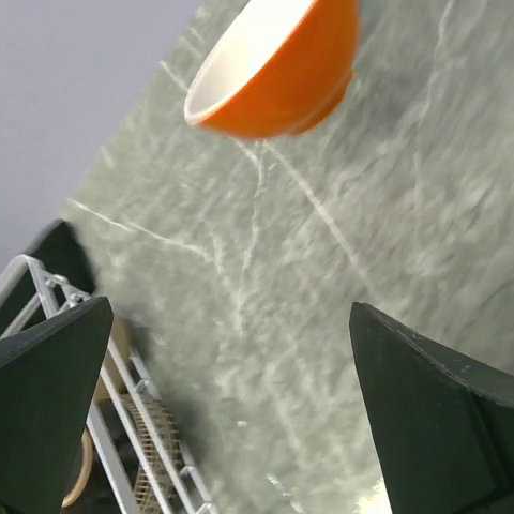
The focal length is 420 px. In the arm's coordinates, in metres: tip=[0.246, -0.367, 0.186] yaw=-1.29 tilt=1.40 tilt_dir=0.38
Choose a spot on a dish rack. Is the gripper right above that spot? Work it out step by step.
Dish rack: at (46, 299)
Where the gripper would land: (369, 390)
Gap right in the picture ~ -0.210 m
Gap up in the picture ~ 0.069 m
Picture right, in the arm's axes = (cos(yaw), sin(yaw)) = (cos(-1.29), sin(-1.29)) = (0.277, -0.961)
Picture up, in the arm's axes = (-sin(yaw), cos(yaw)) = (0.961, 0.277)
Move = gap right * picture right + gap up * picture up = -0.210 * (0.277, -0.961) + 0.069 * (0.961, 0.277) = (0.008, 0.221) m
Target = tip + move = (0.246, -0.367) + (0.008, 0.221) = (0.254, -0.146) m
Distance to move = sqrt(0.008**2 + 0.221**2) = 0.221 m
Lined up (within 0.02 m)? 0.221 >= 0.02, so no
